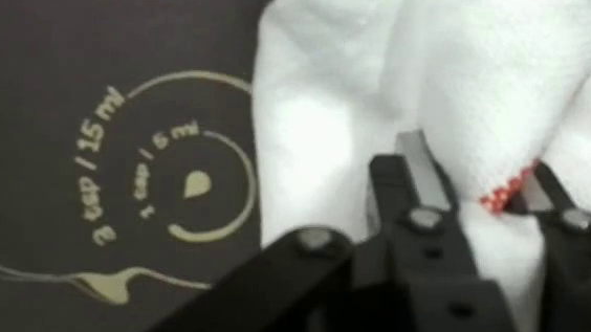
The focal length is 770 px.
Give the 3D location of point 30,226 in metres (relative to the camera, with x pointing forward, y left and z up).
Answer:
(0.203, 0.069, -0.015)

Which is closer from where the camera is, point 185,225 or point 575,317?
point 575,317

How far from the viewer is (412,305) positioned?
103mm

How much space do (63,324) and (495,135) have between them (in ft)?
0.43

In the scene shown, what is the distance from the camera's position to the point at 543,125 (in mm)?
138

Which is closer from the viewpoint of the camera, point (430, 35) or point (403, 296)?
point (403, 296)

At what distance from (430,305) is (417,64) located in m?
0.06

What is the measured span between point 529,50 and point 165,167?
97 millimetres

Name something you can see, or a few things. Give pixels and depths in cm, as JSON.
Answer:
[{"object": "white towel", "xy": [446, 27], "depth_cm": 14.2}]

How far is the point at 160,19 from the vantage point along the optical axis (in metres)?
0.18

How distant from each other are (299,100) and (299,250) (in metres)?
0.05

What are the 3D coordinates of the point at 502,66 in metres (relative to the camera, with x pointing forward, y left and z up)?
(0.136, -0.037, 0.018)

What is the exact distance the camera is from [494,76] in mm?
137

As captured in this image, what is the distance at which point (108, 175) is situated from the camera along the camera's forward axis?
0.20 meters

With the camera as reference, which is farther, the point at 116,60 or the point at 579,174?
the point at 116,60

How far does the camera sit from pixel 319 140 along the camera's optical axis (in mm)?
166

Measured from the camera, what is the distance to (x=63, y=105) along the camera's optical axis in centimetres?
19.2

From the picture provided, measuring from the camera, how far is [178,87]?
7.39 inches
